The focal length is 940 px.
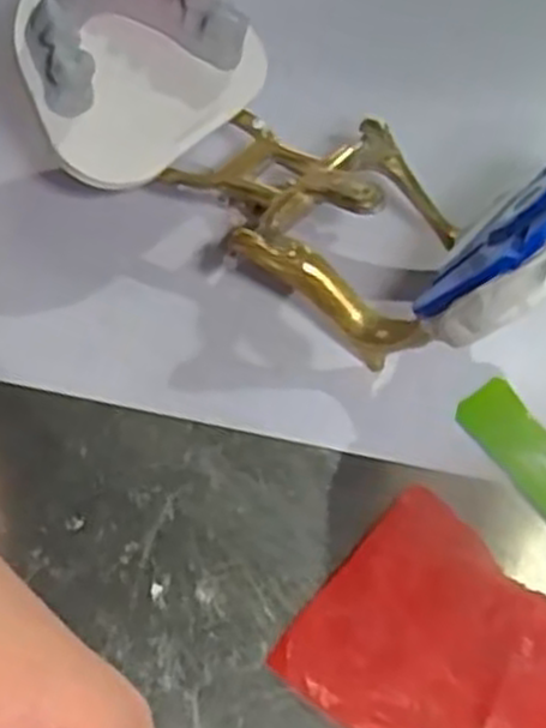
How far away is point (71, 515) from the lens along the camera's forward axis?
0.770ft

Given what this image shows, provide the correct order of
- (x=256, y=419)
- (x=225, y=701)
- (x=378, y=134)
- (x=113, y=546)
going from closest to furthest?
(x=225, y=701)
(x=113, y=546)
(x=256, y=419)
(x=378, y=134)

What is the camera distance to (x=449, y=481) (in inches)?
9.66

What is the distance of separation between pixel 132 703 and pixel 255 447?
93mm

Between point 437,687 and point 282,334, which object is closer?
point 437,687

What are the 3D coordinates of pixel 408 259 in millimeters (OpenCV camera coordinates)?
(41, -32, 289)

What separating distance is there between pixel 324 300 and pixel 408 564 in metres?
0.07

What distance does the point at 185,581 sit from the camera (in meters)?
0.23

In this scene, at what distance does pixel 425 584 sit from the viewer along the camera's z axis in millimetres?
227

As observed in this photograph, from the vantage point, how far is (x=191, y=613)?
222 millimetres

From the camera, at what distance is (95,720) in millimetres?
159

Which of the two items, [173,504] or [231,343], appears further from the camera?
[231,343]

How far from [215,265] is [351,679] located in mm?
129

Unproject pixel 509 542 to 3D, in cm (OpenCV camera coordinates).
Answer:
(5.7, 4.4, 23.4)

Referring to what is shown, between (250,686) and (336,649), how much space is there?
21 millimetres

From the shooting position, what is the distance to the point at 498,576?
0.23 metres

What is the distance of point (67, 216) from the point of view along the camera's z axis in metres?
0.30

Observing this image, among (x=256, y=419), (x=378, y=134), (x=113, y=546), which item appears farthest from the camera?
(x=378, y=134)

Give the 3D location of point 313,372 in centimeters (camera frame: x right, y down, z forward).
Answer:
(1.1, 0.2, 26.6)

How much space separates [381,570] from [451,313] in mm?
64

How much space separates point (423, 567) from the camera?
0.23 meters

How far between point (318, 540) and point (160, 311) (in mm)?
86

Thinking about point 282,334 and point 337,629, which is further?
point 282,334
